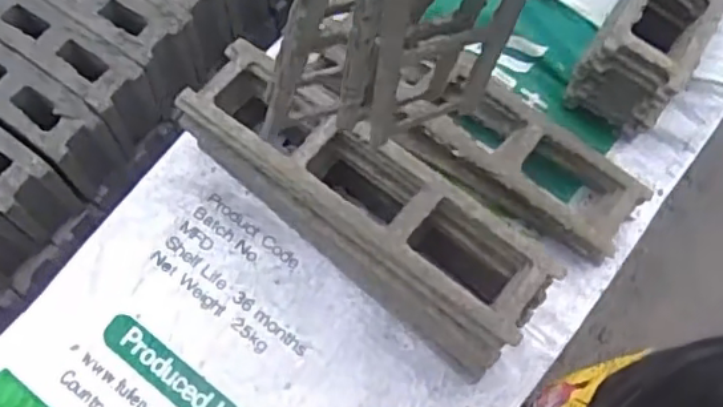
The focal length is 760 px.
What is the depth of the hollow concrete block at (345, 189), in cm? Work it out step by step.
Edge pixels: (213, 76), (522, 336)
Physical size ~ 39.7 cm
Size in the image = sqrt((522 - 213)**2 + (336 - 76)**2) = 404 px
Distance = focal length * physical size / size in the image = 760 * 39.7 / 404 = 74.7 cm
